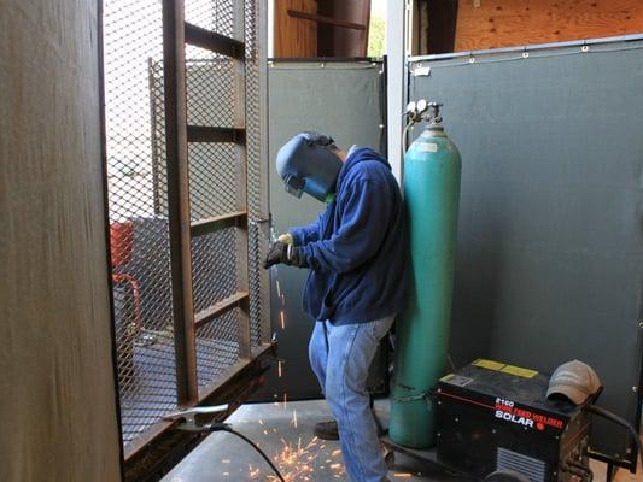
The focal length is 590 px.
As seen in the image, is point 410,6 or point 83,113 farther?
point 410,6

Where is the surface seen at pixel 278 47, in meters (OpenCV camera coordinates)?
(-0.37, -1.66, 5.03)

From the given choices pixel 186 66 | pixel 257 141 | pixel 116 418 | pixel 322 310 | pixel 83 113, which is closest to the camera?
pixel 83 113

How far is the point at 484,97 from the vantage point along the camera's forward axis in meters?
3.32

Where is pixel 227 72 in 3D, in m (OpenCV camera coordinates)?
(-0.37, -0.66, 2.30)

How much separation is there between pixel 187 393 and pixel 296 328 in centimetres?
194

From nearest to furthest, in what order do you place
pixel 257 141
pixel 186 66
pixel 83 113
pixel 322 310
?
pixel 83 113, pixel 186 66, pixel 257 141, pixel 322 310

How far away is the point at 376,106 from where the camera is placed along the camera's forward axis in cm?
376

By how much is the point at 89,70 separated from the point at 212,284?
1332 mm

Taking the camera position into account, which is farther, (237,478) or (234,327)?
(237,478)

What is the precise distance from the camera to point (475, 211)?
344cm

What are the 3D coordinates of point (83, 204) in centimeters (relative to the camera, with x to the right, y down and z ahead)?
(-41, -6, 101)

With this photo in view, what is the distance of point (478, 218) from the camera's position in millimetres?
3440

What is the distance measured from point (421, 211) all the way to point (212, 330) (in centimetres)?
129

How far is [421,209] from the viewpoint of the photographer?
303 centimetres

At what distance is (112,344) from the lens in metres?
1.22

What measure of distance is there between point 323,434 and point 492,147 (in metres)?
2.01

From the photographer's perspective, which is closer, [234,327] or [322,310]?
[234,327]

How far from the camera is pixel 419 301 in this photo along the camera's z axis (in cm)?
311

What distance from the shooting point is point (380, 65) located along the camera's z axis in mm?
3721

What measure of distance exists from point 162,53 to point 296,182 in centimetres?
124

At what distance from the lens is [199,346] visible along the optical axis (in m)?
2.24

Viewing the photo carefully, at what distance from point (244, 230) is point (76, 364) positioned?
4.88ft
